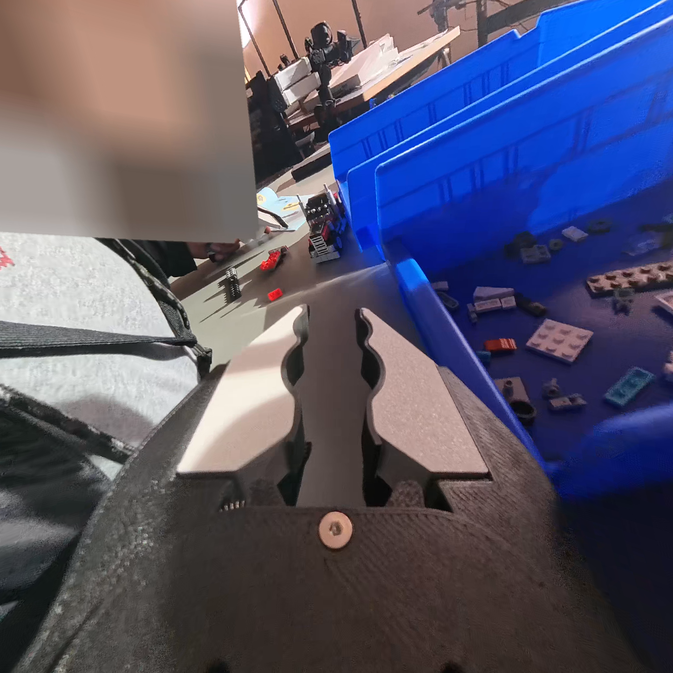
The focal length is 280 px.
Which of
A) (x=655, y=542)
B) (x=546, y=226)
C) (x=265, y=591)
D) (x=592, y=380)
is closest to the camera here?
(x=265, y=591)

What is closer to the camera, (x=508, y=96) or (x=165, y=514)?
(x=165, y=514)

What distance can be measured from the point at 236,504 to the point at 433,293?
151mm

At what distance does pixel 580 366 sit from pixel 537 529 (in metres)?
0.147

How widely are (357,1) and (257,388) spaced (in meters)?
5.413

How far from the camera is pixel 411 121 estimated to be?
380 mm

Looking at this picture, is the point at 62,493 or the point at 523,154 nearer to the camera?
the point at 62,493

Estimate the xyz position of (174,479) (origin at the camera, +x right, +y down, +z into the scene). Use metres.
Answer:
(-0.035, 0.031, 0.061)

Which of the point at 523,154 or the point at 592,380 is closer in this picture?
the point at 592,380

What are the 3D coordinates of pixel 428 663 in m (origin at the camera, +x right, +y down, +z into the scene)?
(0.012, 0.044, 0.038)

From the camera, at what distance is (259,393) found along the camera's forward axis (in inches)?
3.28

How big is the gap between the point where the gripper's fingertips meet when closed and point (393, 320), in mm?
107

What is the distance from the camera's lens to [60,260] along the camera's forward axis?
0.574 ft

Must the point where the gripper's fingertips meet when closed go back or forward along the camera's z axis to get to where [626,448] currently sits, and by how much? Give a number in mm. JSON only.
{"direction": "back", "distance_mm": 98}

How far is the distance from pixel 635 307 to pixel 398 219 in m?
0.163

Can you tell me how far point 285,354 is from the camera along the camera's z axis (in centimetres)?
9.9

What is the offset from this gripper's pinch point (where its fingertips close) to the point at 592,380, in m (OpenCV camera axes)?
(0.141, 0.039, 0.001)

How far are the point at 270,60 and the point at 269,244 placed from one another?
5.539 meters

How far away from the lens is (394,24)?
11.256 ft

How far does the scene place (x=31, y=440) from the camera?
12.1 centimetres

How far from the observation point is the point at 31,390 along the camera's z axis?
0.131 m

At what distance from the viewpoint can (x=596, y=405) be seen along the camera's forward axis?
0.480 ft

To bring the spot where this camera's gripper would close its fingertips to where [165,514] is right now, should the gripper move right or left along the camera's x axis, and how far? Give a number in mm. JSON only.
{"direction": "left", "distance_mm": 32}

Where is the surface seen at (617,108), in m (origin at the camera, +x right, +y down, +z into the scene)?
(0.187, -0.152, 0.188)

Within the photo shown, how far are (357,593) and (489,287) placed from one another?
220 millimetres

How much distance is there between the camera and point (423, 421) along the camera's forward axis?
0.250ft

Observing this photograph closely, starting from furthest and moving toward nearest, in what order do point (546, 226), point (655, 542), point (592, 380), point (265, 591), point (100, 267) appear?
point (546, 226), point (100, 267), point (592, 380), point (655, 542), point (265, 591)
